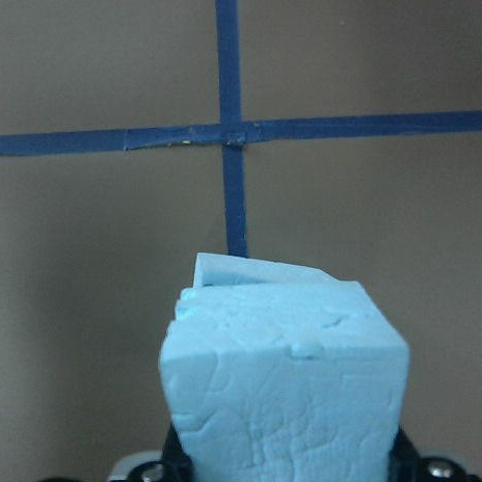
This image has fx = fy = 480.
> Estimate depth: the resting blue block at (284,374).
about 11.5 cm
